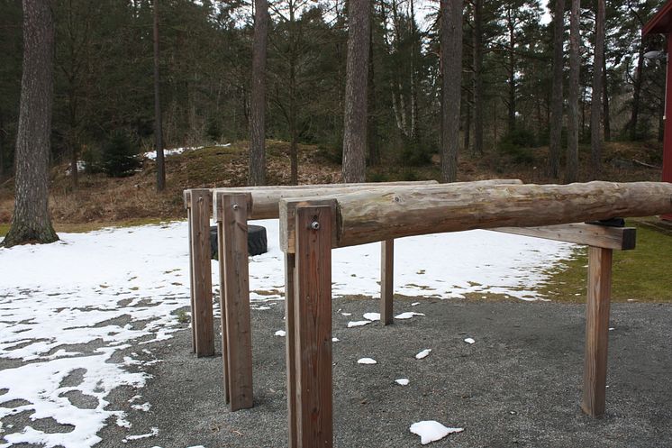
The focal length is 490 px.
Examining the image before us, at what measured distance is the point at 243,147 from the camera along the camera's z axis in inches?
849

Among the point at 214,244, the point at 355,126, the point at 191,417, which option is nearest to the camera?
the point at 191,417

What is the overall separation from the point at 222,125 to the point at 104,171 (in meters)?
6.24

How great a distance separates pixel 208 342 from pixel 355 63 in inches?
296

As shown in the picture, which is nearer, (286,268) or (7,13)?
(286,268)

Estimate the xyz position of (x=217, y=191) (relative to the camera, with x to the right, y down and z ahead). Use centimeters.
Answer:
(-87, -24, 358)

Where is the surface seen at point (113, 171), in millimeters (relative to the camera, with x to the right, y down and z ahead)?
(-8989, -2106, 19656)

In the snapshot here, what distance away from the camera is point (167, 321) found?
5.25 meters

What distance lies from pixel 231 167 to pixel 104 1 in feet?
25.7

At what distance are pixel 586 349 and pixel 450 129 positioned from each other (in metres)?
11.7

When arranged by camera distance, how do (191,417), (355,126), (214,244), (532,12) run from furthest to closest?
(532,12), (355,126), (214,244), (191,417)

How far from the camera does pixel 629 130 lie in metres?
24.0

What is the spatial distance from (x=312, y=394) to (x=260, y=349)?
7.97ft

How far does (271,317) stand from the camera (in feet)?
17.5

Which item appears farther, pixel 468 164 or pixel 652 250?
pixel 468 164

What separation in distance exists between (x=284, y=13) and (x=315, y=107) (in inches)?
127

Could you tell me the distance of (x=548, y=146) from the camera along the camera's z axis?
23.0 meters

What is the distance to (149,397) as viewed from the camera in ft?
11.2

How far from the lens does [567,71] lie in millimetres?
23875

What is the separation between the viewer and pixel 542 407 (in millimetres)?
3164

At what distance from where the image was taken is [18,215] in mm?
10055

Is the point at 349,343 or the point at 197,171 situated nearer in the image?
the point at 349,343

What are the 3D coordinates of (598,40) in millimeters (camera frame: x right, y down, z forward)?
(9602, -6720, 17828)
